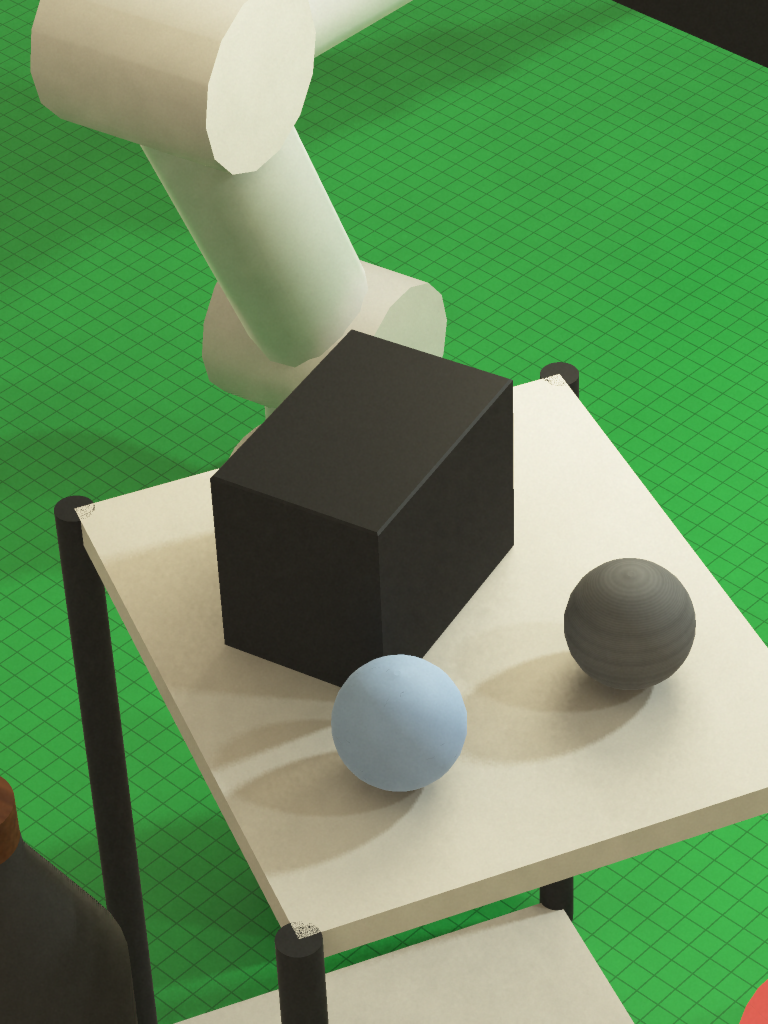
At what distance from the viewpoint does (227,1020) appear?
4.127 ft

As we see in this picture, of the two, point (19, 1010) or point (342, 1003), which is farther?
point (342, 1003)

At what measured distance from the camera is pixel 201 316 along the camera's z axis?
1659mm

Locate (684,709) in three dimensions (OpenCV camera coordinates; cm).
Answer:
(9.7, 6.4, 98.4)

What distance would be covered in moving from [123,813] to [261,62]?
0.31 metres

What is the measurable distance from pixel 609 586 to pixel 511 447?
0.242 feet

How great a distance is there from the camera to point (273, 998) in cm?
126.6

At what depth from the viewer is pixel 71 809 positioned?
137.2 cm

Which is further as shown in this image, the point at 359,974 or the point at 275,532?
the point at 359,974

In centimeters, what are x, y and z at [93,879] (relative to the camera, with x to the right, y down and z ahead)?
(-12.8, 16.2, 133.8)

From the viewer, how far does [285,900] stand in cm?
92.5

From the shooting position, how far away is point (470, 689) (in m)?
0.99

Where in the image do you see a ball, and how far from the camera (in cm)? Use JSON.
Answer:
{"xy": [629, 624], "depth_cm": 96.3}

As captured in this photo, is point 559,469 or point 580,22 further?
point 580,22

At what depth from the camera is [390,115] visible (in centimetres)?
180.9

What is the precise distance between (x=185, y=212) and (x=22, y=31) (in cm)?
62.2

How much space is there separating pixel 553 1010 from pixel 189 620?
317 mm

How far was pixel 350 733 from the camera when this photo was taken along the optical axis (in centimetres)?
93.8
